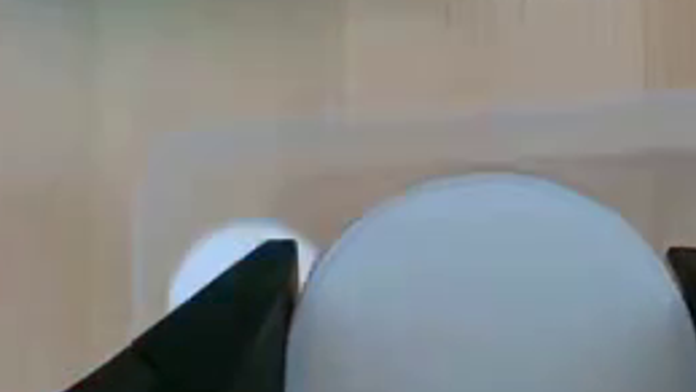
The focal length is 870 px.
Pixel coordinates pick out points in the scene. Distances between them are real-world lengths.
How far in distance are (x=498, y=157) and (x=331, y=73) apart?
0.064 meters

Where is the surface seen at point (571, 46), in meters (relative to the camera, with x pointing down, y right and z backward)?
(-0.047, 0.071, -0.269)

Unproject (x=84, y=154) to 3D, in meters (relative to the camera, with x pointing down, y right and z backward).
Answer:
(-0.016, -0.094, -0.322)

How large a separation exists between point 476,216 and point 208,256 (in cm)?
14.5

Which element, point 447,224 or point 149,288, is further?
point 149,288

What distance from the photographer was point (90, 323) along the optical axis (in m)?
0.316

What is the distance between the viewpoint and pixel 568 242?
3.92 inches

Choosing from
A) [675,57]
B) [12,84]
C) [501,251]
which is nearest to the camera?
[501,251]

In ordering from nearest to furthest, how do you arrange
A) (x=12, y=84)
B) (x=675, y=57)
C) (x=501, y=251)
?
(x=501, y=251) → (x=675, y=57) → (x=12, y=84)

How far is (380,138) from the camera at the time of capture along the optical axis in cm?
28.7

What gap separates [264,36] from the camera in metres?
0.303

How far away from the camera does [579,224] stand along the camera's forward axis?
100mm

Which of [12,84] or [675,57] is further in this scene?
[12,84]

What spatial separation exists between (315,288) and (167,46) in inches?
9.15

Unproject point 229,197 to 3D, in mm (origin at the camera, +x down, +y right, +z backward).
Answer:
(0, -40, -302)

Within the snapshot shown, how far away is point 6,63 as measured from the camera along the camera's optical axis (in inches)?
13.21

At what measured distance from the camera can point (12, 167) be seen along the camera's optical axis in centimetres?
33.1

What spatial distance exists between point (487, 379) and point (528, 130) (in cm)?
18.5

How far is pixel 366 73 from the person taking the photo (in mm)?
290

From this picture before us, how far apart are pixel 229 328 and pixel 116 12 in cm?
26.1

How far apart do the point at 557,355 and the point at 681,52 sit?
192 millimetres

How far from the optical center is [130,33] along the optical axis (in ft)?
1.049
